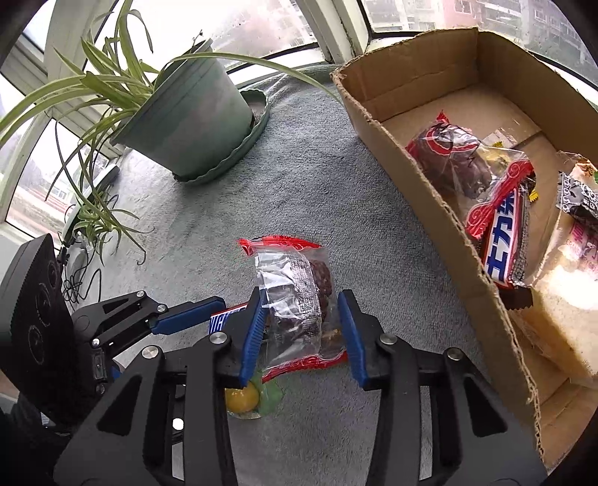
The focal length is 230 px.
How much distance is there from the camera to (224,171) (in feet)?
0.738

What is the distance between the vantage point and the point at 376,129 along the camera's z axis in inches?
3.74

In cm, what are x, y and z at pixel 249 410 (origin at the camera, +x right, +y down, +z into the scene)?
(-3.4, 11.9, 12.2)

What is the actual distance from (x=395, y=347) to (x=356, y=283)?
65 millimetres

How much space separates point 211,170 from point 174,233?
85 millimetres

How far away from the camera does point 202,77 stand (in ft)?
0.514

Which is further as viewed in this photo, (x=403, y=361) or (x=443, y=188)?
(x=443, y=188)

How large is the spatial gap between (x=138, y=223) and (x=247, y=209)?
230 millimetres

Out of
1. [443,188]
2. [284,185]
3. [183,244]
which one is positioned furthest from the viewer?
[183,244]

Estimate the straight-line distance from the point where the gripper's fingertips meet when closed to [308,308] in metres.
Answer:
0.017

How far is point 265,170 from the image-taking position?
204 mm

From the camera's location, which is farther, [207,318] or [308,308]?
[207,318]

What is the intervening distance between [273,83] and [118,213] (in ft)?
1.274

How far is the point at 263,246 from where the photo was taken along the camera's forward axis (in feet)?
0.427

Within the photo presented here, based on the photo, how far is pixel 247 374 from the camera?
6.8 centimetres

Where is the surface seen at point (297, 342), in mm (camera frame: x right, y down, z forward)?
(-2, 54, 109)

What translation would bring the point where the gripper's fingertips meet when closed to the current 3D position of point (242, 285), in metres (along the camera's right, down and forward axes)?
(-0.045, 0.001, 0.039)

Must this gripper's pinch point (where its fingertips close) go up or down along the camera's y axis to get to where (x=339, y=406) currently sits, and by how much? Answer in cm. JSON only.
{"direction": "down", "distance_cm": 6.5}

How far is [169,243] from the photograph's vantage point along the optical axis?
9.17 inches

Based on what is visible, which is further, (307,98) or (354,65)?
(307,98)

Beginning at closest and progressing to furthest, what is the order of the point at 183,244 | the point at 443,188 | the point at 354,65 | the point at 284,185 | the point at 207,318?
the point at 443,188, the point at 354,65, the point at 207,318, the point at 284,185, the point at 183,244

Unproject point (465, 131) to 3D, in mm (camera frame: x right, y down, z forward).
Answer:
(83, -53, 85)

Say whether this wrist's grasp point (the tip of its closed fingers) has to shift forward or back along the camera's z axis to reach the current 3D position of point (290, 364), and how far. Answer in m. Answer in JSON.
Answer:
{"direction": "back", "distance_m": 0.023}

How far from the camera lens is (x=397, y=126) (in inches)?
6.13

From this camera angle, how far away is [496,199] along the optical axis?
0.263ft

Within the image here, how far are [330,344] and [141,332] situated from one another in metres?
0.132

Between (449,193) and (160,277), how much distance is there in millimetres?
269
